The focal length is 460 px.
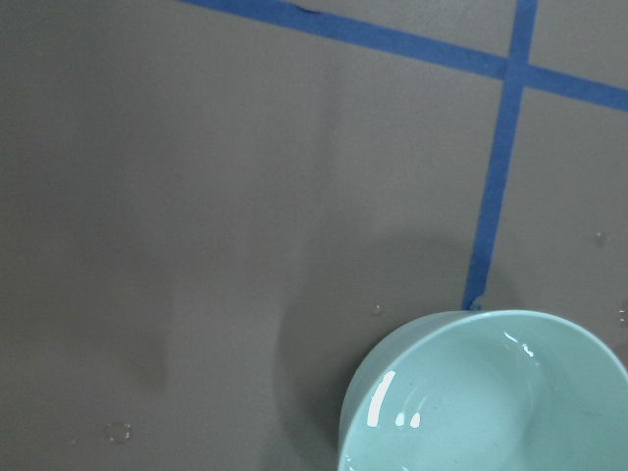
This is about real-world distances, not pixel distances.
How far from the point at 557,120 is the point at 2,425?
0.856 ft

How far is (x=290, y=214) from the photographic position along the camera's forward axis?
186 millimetres

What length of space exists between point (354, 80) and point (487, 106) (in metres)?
0.059

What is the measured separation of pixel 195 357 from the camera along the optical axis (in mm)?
184

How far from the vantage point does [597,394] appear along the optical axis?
176 millimetres

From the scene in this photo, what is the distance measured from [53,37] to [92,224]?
7.0cm

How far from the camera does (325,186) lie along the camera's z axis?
18.7cm

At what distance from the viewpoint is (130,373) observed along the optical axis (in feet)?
0.593

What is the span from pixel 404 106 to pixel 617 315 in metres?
0.141

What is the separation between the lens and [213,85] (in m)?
0.178

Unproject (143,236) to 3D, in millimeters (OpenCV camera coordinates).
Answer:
(-66, 0, 178)

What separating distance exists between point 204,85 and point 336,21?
0.193 feet

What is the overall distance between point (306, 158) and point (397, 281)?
65 millimetres

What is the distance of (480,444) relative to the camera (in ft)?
0.658

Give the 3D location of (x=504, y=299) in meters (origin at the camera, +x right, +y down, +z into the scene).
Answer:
(0.085, 0.028, 0.203)

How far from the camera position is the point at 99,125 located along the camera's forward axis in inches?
6.79

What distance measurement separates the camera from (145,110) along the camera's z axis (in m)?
0.174

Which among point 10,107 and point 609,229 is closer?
point 10,107

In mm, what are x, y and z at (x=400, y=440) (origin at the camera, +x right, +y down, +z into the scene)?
(37, 87, 196)

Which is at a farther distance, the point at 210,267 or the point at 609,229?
the point at 609,229

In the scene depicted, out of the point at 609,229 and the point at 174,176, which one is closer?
the point at 174,176
